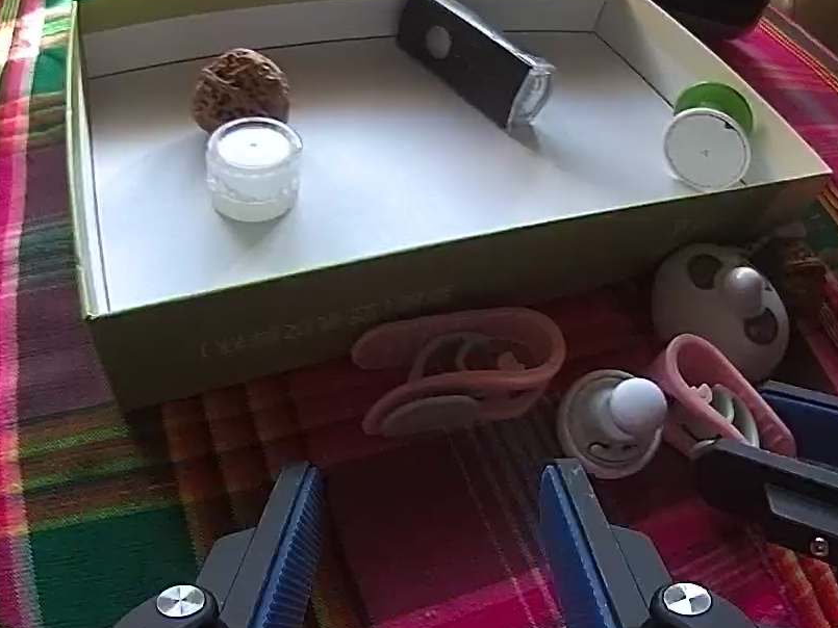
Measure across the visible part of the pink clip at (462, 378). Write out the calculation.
Real size ≈ 2.6 cm
Edges: (452, 313), (470, 424)
Apparent size = √((470 − 452)² + (424 − 313)²) = 112 px
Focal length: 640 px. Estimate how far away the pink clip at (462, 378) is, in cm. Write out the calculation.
Distance from the camera = focal length × real size / apparent size = 640 × 2.6 / 112 = 14.9 cm
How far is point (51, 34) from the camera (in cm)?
22.3
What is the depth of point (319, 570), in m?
0.124
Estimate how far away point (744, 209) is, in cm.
18.4
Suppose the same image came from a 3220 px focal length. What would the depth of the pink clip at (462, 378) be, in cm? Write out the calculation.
Distance from the camera = focal length × real size / apparent size = 3220 × 2.6 / 112 = 74.8 cm
